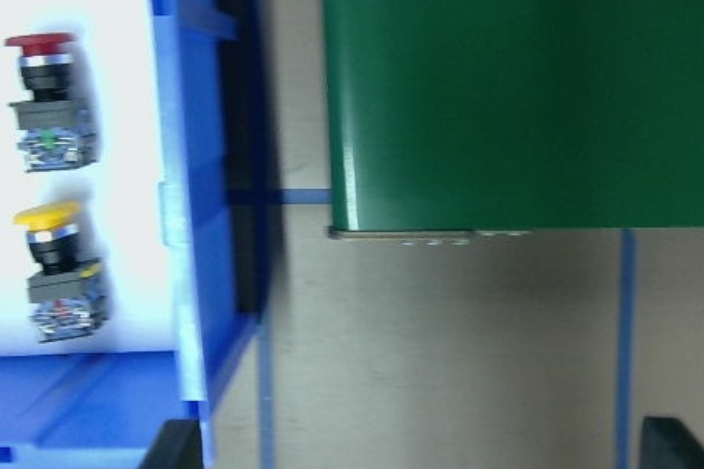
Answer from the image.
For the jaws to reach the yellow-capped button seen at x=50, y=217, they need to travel 20.0 centimeters left, 0.4 centimeters up and 25.5 centimeters forward.
